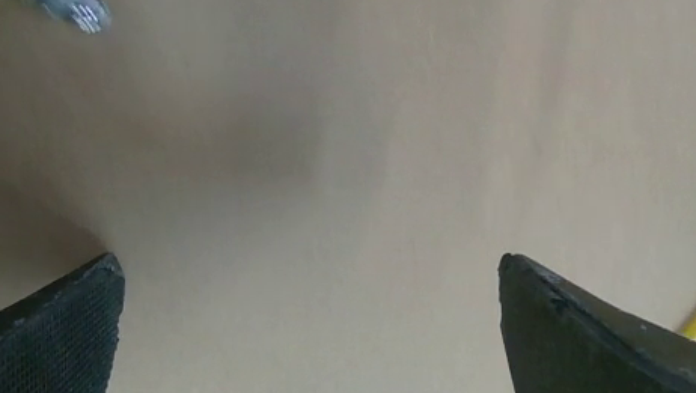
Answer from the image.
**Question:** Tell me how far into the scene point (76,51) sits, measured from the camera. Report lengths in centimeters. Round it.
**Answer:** 14 centimeters

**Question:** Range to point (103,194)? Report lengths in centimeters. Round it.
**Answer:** 15 centimeters

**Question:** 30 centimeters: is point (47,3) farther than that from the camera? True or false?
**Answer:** false

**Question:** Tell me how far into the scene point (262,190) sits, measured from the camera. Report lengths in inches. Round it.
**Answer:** 7 inches

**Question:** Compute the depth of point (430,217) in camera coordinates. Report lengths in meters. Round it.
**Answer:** 0.22 meters

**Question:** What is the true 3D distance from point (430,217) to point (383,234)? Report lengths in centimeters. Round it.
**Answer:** 2 centimeters

